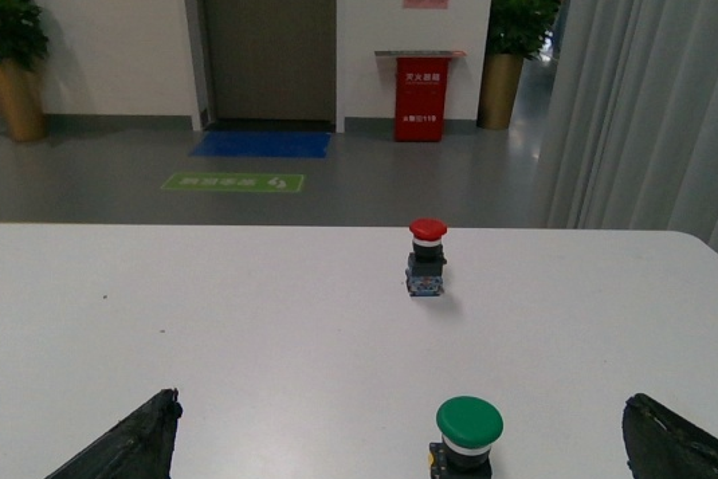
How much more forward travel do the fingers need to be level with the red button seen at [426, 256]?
408 mm

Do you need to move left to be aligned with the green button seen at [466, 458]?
No

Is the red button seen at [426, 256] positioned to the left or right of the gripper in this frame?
Right

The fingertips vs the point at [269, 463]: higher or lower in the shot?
Higher

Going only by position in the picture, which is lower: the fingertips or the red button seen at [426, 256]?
The fingertips

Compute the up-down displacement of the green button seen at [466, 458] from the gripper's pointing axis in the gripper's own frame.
Down by 163 mm

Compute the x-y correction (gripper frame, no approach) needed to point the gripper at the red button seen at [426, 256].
Right by 71 mm, then down by 173 mm

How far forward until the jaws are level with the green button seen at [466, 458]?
136 mm

